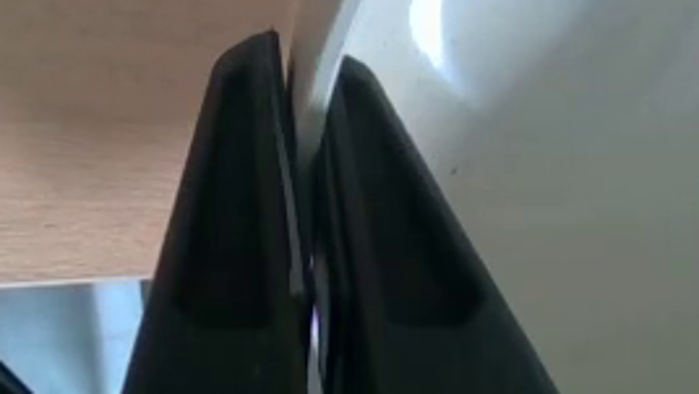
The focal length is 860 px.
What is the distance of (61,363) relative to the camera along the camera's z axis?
0.992 meters

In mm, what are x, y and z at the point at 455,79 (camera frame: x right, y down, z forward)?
(23, -26, 189)

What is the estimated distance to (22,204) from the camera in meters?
0.145

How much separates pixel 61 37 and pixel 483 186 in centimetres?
10.1

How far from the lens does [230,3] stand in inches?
6.86

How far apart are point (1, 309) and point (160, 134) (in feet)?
2.756

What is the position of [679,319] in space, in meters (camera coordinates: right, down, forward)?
(0.073, 0.027, 0.204)

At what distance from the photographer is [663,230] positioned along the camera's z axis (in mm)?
211

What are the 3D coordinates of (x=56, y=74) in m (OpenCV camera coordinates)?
(-0.052, -0.022, 0.144)

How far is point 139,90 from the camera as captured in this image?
159 mm

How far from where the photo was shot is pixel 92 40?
14.8 cm

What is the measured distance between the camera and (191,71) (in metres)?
0.170

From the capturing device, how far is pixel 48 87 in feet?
0.469

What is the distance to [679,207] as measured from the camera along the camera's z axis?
212mm
